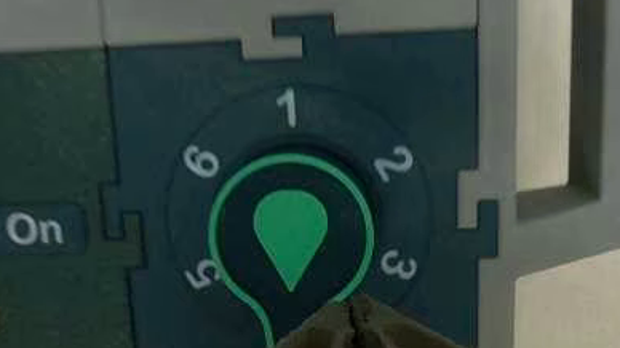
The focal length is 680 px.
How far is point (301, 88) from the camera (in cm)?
18.3
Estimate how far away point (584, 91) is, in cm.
19.1
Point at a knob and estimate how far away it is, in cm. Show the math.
Location: (291, 232)
Edge pixels: (221, 278), (363, 188)
Size in pixels = sqrt((363 - 221)^2 + (278 - 188)^2) = 168 px
Physical size: about 4.2 cm
Distance = focal length * physical size / size in pixels = 680 * 4.2 / 168 = 17.0 cm
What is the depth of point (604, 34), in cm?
17.6
